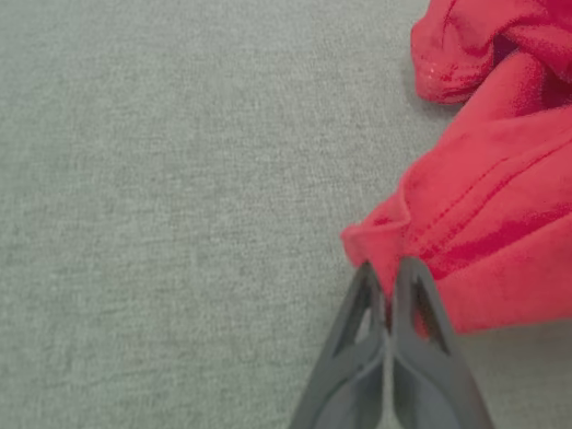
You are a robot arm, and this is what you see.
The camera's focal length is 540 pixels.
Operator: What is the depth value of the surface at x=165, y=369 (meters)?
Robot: 0.154
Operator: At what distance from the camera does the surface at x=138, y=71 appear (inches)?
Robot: 9.8
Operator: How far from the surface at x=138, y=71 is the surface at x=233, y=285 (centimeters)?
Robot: 12.4
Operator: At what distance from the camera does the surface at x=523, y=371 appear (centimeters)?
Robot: 14.6
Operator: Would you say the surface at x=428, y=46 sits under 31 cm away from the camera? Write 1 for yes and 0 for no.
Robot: 1
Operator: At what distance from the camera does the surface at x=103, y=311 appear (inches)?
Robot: 6.6
